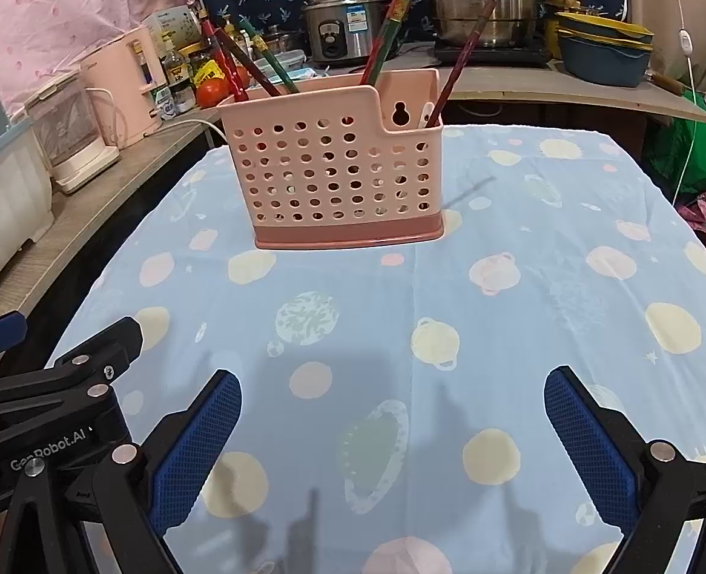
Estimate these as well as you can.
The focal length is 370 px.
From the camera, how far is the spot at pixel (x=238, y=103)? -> About 26.7 cm
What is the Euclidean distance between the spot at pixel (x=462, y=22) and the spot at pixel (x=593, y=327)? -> About 78.1 cm
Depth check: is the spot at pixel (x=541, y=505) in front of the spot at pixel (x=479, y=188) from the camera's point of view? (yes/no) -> Yes
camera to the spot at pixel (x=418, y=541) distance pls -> About 16.4 cm
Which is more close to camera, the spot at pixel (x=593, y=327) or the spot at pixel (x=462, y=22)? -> The spot at pixel (x=593, y=327)
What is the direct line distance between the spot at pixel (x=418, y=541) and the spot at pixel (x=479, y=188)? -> About 34.4 cm
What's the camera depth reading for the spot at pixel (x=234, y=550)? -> About 17.3 cm
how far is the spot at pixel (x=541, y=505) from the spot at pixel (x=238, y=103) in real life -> About 34.7 cm
